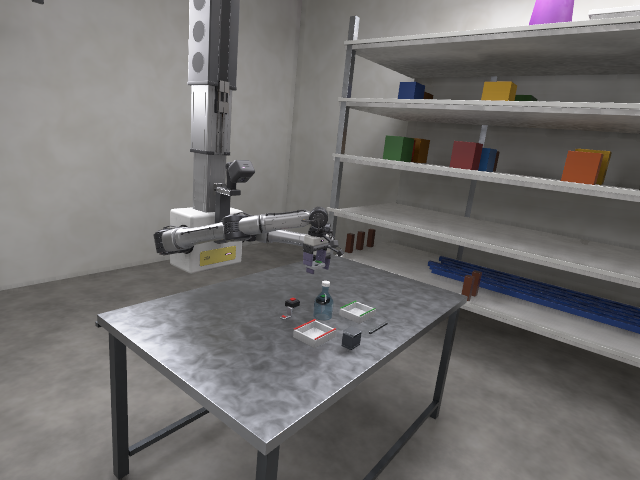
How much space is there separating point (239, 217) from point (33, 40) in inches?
125.90

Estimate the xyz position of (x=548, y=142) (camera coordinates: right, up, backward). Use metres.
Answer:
(2.114, 0.902, -3.634)

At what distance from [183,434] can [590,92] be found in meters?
4.051

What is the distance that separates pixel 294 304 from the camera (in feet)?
6.128

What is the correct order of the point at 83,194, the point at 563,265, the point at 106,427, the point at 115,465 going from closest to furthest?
the point at 115,465 < the point at 106,427 < the point at 563,265 < the point at 83,194

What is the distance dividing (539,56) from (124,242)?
427.4 centimetres

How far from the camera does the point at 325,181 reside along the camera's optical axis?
5.667 meters

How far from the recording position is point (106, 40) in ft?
12.231

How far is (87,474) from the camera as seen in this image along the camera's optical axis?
5.903 ft

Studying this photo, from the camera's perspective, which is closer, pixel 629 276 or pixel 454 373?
pixel 629 276

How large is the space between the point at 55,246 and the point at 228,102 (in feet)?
9.949

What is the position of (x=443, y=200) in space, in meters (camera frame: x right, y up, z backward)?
(1.358, 0.434, -4.320)

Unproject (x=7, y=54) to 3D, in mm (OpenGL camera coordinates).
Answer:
(-2541, 1509, -3195)

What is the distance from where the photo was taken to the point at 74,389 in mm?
2350

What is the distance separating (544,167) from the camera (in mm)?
3680

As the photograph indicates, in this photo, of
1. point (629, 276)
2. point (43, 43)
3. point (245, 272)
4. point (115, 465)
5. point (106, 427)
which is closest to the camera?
point (115, 465)

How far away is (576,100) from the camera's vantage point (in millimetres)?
3461

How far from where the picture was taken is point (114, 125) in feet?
12.982

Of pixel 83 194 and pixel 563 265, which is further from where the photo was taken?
pixel 83 194

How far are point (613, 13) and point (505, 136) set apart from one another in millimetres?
1297

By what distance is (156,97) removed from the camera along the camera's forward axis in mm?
4224

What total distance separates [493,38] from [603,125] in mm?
1091
